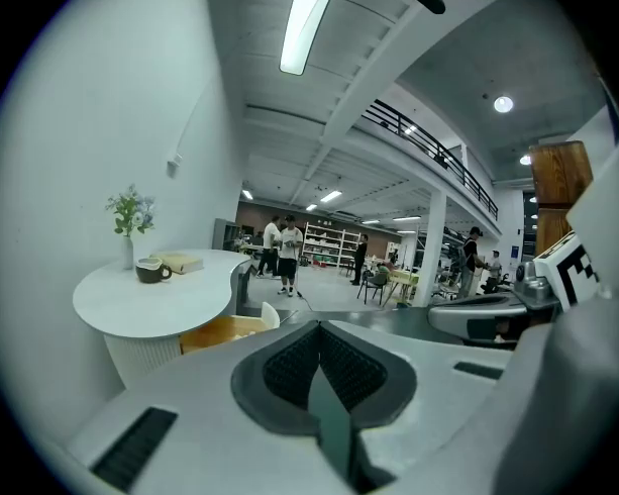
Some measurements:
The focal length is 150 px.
How far does the surface at (428, 125) lie from the point of view of this shot, in metres? -> 2.15
How far does the surface at (325, 117) lie from the point of view of this shot, in metres? -> 1.64
How far does the surface at (204, 190) lie from the point of view of this shot, in metres? -> 1.22
